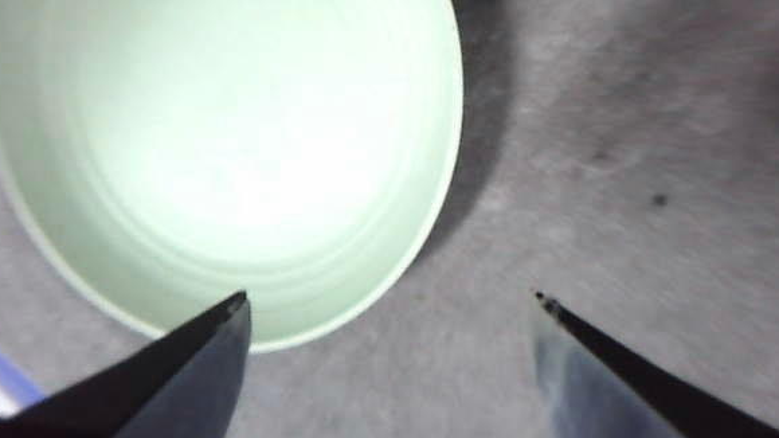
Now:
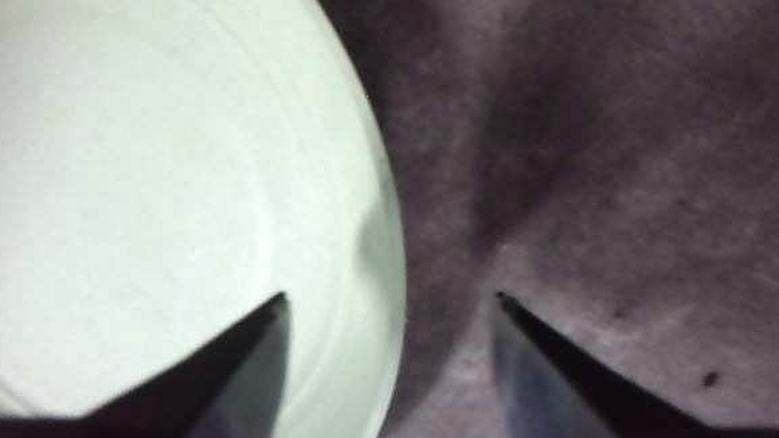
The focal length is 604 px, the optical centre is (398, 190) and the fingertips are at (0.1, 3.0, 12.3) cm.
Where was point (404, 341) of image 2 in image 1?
[450, 183]
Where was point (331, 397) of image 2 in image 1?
[386, 230]
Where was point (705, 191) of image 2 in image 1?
[658, 67]
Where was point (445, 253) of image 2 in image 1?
[483, 115]
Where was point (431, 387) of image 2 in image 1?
[466, 215]
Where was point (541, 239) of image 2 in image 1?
[550, 103]
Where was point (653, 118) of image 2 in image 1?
[626, 18]
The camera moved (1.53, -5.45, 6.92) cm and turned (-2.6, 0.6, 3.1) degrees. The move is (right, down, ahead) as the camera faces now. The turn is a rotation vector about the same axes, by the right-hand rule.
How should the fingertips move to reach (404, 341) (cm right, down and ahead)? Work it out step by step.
Same point in image 1: (450, 183)
Lens distortion: small
With the camera's turn undone = (450, 183) rotated by (2.6, -0.6, -3.1) degrees = (443, 153)
Disparity in y = 153 − 341 = -188 px
Pixels from centre = 153 − 190 = -37 px
Depth = (focal length × move down − pixels from centre × move ahead) ÷ disparity = (604 × (-5.45) − (-37) × 6.92) ÷ (-188) = (-3291.8 − (-256.04)) ÷ (-188) = -3035.76 ÷ (-188) = 16.1 cm
Right of the camera = (x − centre x) × depth ÷ focal length = (404 − 398) × 16.1 ÷ 604 = 0.2 cm
Down from the camera = (y − centre y) × depth ÷ focal length = (341 − 190) × 16.1 ÷ 604 = 4.0 cm
Offset = (right, down, depth) − fingertips = (0.2, 4.0, 16.1) − (0.1, 3.0, 12.3) = (0.1, 1.0, 3.8) cm
Between the fingers? no
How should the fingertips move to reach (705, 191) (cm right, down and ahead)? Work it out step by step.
Same point in image 1: (658, 67)
Lens distortion: small
With the camera's turn undone = (658, 67) rotated by (2.6, -0.6, -3.1) degrees = (646, 25)
Disparity in y = 25 − 191 = -166 px
Pixels from centre = 25 − 190 = -165 px
Depth = (focal length × move down − pixels from centre × move ahead) ÷ disparity = (604 × (-5.45) − (-165) × 6.92) ÷ (-166) = (-3291.8 − (-1141.8)) ÷ (-166) = -2150 ÷ (-166) = 13.0 cm
Right of the camera = (x − centre x) × depth ÷ focal length = (705 − 398) × 13.0 ÷ 604 = 6.6 cm
Down from the camera = (y − centre y) × depth ÷ focal length = (191 − 190) × 13.0 ÷ 604 = 0.0 cm
Offset = (right, down, depth) − fingertips = (6.6, 0.0, 13.0) − (0.1, 3.0, 12.3) = (6.5, -3.0, 0.7) cm
Between the fingers? no
